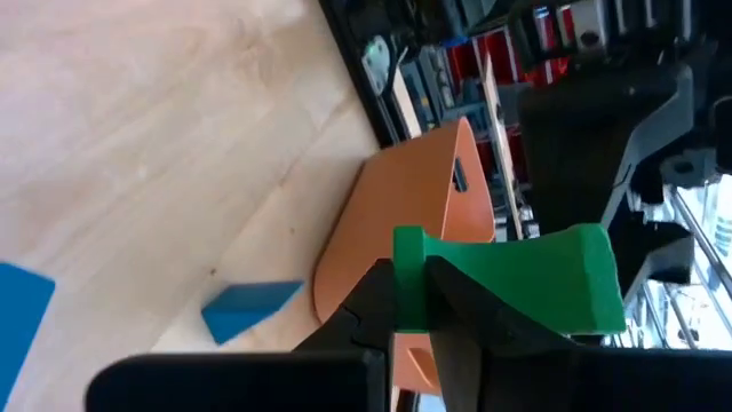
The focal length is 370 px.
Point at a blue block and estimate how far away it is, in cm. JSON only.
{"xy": [247, 302], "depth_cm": 21.2}
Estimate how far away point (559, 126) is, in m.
0.154
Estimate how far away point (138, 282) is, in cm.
18.7
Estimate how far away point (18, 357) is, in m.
0.131
